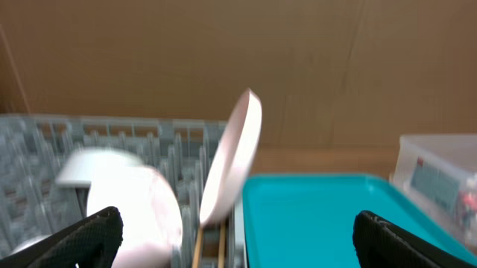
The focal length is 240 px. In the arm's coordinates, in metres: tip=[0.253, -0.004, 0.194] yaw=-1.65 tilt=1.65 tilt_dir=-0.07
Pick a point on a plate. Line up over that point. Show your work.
Plate: pixel (235, 159)
Where the gripper would land: below the image
Error right in the image: about -0.001 m
Error up in the image: about 0.135 m
Image right, in the arm's axes = (cos(yaw), sin(yaw)) = (cos(-1.65), sin(-1.65)) = (-0.079, -0.997)
Image up, in the arm's axes = (-sin(yaw), cos(yaw)) = (0.997, -0.079)
Move = error right * image right + error up * image up = -0.001 * (-0.079, -0.997) + 0.135 * (0.997, -0.079) = (0.135, -0.010) m
New position = tip + move = (0.253, -0.004) + (0.135, -0.010) = (0.388, -0.014) m
Distance to move = sqrt(0.135^2 + (-0.010)^2) = 0.135 m
Already lined up (within 0.02 m)? 0.135 >= 0.02, so no
